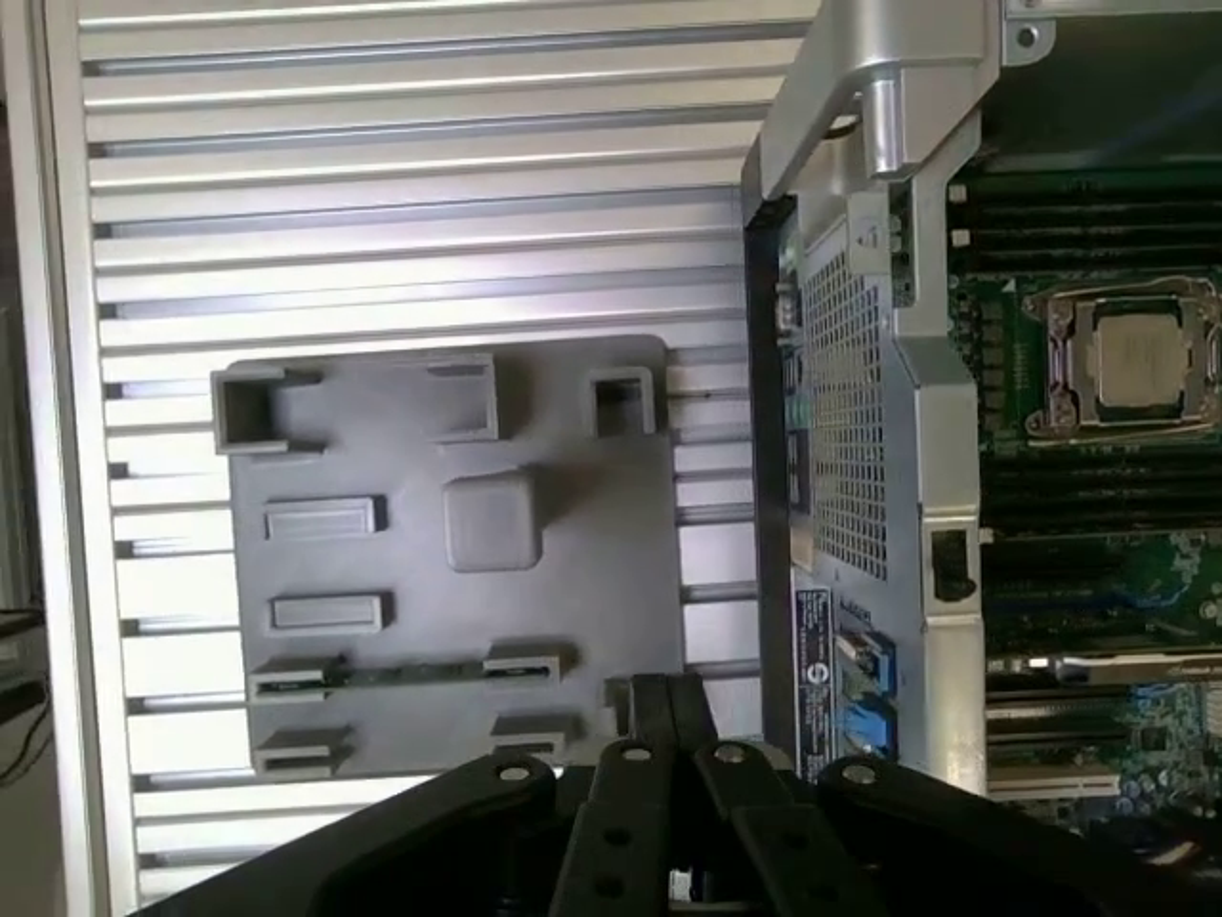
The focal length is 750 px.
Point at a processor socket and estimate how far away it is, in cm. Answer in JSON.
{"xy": [1131, 344], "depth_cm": 34.9}
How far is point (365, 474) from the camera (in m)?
0.367
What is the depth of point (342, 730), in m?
0.369
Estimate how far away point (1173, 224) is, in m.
0.353
